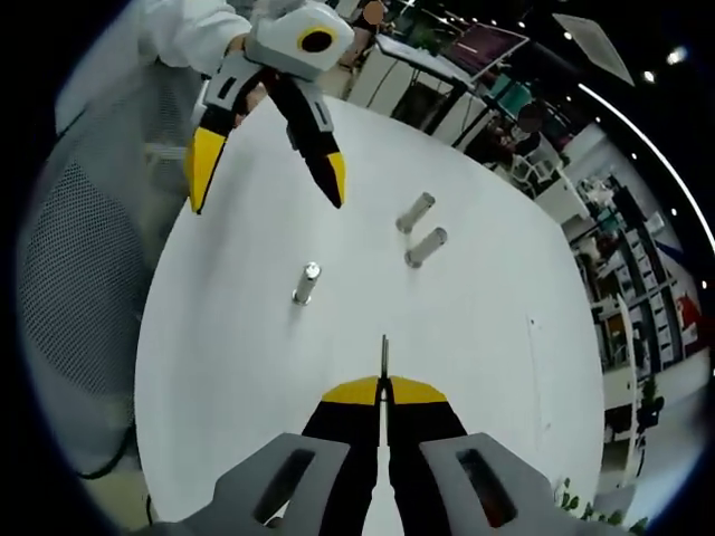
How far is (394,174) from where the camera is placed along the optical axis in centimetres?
38.4

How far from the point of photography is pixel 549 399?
31.7cm

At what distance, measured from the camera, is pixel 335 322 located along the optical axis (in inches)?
9.13

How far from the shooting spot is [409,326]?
26.4 cm

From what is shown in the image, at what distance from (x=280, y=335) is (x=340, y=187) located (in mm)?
143

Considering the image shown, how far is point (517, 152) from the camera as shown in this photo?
5.742ft

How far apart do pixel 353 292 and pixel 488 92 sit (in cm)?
203.1

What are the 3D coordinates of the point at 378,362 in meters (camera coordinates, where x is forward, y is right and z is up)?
(0.230, 0.006, -0.091)

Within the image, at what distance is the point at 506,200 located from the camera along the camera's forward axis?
0.57 m

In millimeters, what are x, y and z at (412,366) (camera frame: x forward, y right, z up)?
(244, 45, -103)

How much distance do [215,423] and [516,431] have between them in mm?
399

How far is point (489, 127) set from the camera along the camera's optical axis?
5.651 ft

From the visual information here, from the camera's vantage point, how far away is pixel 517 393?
0.29m

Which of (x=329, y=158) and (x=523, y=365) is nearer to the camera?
(x=329, y=158)

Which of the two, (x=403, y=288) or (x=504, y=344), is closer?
(x=403, y=288)

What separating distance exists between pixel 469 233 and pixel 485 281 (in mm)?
94

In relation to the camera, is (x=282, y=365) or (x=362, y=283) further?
(x=362, y=283)
